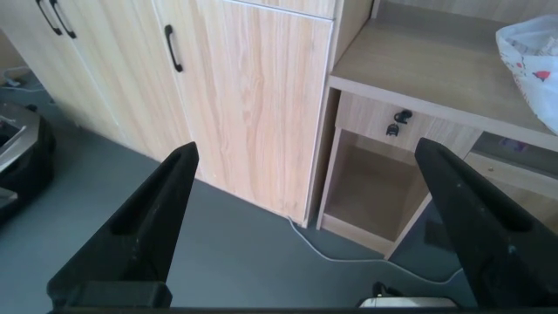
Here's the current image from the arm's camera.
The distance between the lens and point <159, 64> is 73.9 cm.
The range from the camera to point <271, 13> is 52.6 cm.
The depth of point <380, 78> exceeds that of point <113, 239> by 48.0 cm.
